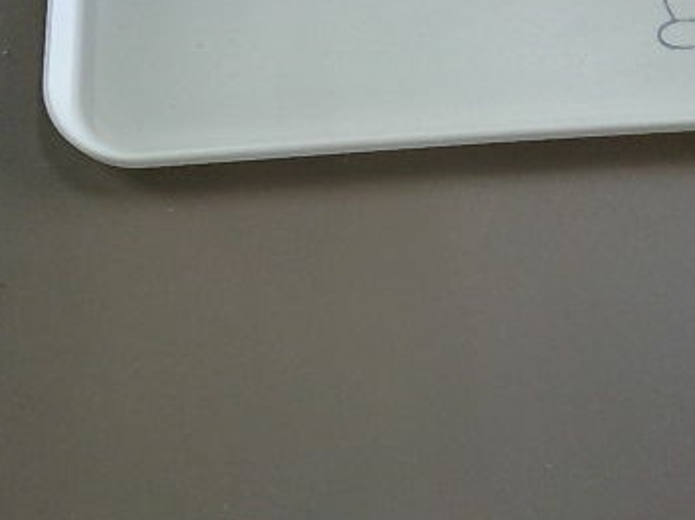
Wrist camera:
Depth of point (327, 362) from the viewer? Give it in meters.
0.295 metres

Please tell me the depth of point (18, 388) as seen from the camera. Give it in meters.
0.290 metres

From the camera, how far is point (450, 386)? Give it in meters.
0.293 metres

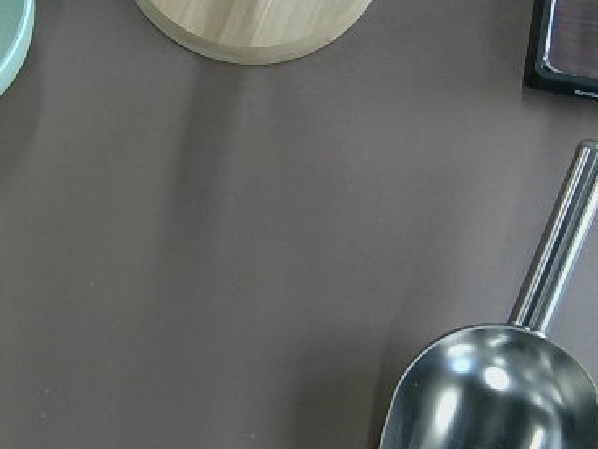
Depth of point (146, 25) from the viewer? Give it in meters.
0.411 metres

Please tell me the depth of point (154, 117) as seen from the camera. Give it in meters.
0.401 metres

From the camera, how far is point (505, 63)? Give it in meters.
0.420 metres

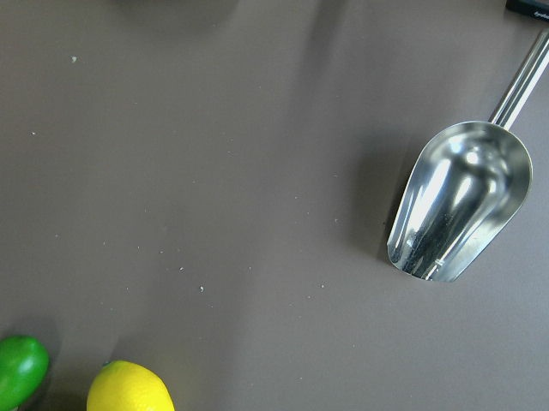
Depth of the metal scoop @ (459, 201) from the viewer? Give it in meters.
0.361 metres

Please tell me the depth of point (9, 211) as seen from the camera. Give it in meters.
0.381 metres

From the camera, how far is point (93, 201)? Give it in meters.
0.381 metres

